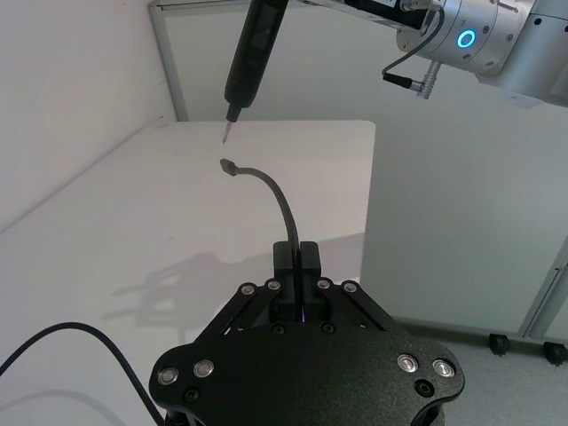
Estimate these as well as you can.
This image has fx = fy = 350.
Does the spot at pixel (343, 254) or the spot at pixel (382, 235) sit farther from the camera?
Answer:
the spot at pixel (382, 235)
I'd like the distance from the camera to the spot at pixel (188, 294). [metres]
Answer:
~0.418 metres
From this vantage point, how far off is the spot at pixel (538, 306)? [metres]
Answer:
~1.020 metres
